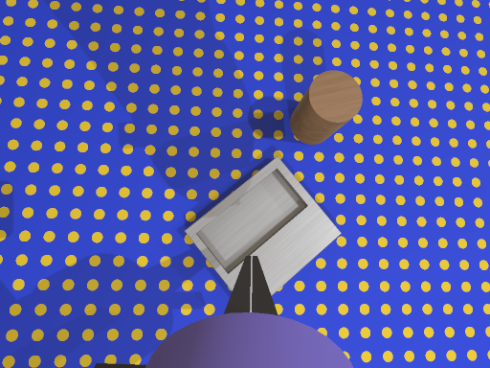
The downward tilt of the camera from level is 81 degrees.
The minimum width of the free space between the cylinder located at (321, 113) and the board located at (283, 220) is 2.6 cm.
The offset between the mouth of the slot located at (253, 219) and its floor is 0.8 cm.
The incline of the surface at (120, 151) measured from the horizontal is 0 degrees.
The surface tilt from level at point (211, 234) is 0 degrees.
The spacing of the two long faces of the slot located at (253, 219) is 3.7 cm.
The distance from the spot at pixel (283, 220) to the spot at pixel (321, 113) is 8.5 cm.
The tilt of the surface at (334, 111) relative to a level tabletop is 0 degrees.
